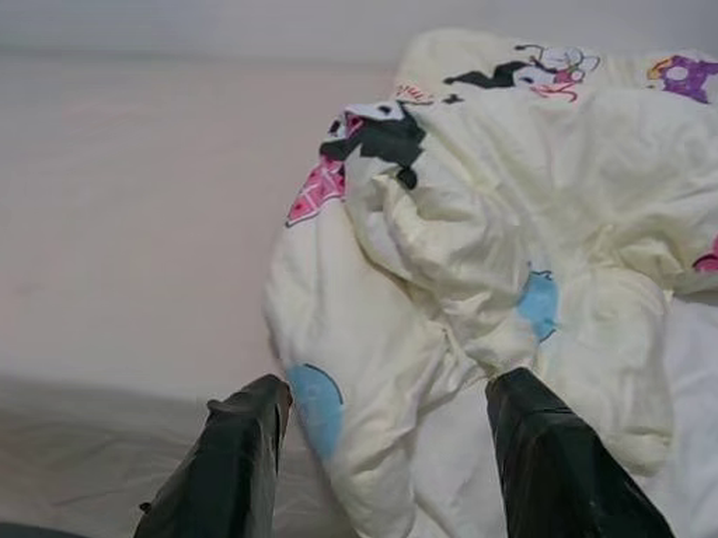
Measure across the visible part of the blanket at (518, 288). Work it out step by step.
True span ~ 35.7 cm
Edges: (311, 171), (664, 371)
Span in the image = sqrt((664 - 311)**2 + (371 - 171)**2) = 406 px
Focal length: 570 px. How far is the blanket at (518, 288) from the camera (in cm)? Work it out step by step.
Depth = focal length * true span / span in the image = 570 * 35.7 / 406 = 50.1 cm
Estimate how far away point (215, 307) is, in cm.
58.4
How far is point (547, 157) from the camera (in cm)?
54.2
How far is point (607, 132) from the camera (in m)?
0.546
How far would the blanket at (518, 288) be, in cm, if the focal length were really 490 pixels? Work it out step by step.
Depth = focal length * true span / span in the image = 490 * 35.7 / 406 = 43.1 cm
